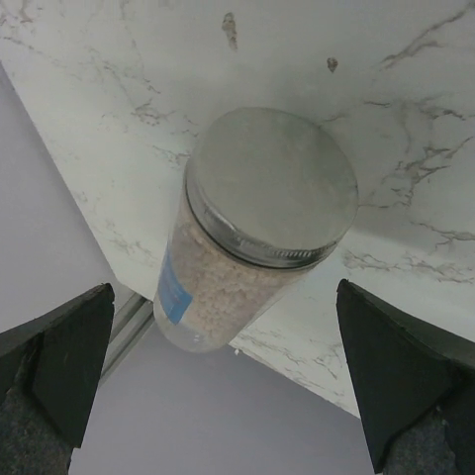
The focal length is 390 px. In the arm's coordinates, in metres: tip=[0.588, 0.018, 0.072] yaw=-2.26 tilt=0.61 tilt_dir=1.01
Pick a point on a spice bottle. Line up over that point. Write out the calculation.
Spice bottle: at (268, 202)
Where the gripper would land: (225, 287)
Error right in the image ≈ 0.008 m
Error up in the image ≈ 0.041 m
Image right, in the arm's axes = (cos(yaw), sin(yaw)) = (cos(-2.26), sin(-2.26)) = (-0.636, -0.772)
Image up, in the arm's axes = (-sin(yaw), cos(yaw)) = (0.772, -0.636)
Move = error right * image right + error up * image up = 0.008 * (-0.636, -0.772) + 0.041 * (0.772, -0.636) = (0.027, -0.032) m
Goal = tip + move = (0.588, 0.018) + (0.027, -0.032) = (0.615, -0.014) m
Distance to move = sqrt(0.027^2 + (-0.032)^2) = 0.042 m
Already lined up (within 0.02 m)? 0.042 >= 0.02, so no
